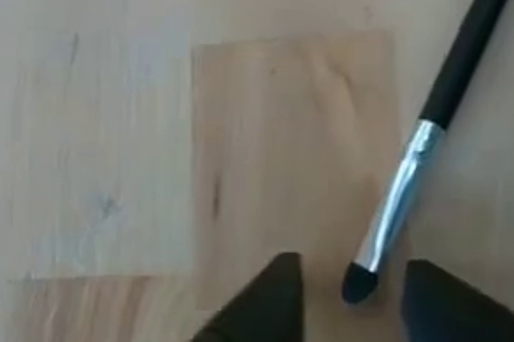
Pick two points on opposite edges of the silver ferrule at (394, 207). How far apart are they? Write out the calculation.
Physical size: about 2.7 cm
Edge pixels: (365, 269), (434, 123)
Size in the image = sqrt((434 - 365)^2 + (269 - 123)^2) = 161 px
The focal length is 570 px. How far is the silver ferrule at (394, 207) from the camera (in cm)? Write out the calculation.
Depth = focal length * physical size / size in the image = 570 * 2.7 / 161 = 9.6 cm
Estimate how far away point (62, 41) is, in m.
0.11
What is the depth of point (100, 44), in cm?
10.9
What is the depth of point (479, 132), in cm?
9.6
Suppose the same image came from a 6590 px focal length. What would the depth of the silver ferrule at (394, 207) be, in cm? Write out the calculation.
Depth = focal length * physical size / size in the image = 6590 * 2.7 / 161 = 110.5 cm
